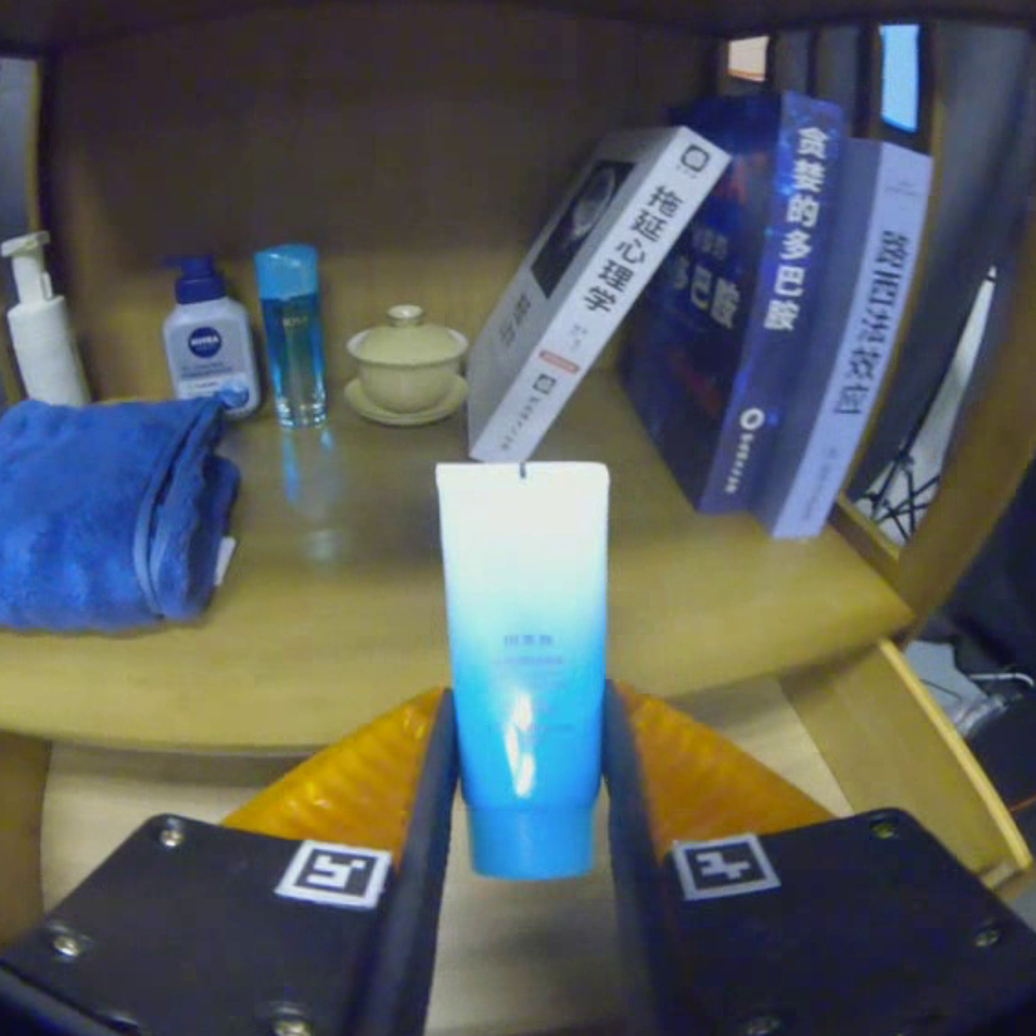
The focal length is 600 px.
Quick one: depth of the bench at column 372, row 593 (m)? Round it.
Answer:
~0.27 m
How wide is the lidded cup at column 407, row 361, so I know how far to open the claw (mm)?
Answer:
~77 mm
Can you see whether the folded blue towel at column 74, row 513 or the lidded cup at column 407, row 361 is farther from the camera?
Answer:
The lidded cup
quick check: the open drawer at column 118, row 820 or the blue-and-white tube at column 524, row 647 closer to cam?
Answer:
The blue-and-white tube
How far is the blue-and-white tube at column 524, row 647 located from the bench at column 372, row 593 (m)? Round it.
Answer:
~0.16 m
